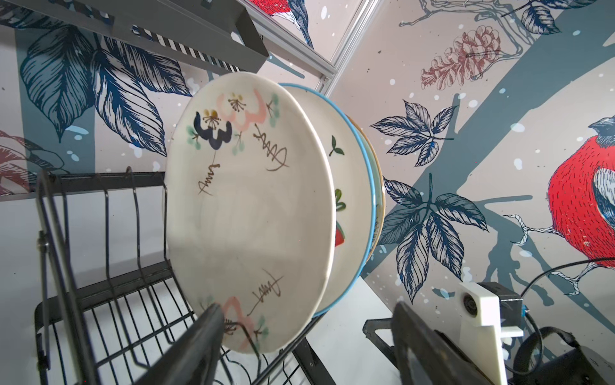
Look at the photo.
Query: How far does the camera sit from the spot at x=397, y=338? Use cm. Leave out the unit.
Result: 9
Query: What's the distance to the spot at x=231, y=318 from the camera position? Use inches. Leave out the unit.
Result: 7
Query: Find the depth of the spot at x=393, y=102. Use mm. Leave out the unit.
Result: 637
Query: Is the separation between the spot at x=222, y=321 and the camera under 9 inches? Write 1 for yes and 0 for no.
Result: 1
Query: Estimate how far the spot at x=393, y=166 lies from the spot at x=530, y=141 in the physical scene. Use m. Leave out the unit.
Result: 0.29
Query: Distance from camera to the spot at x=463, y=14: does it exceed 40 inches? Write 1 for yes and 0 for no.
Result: 0
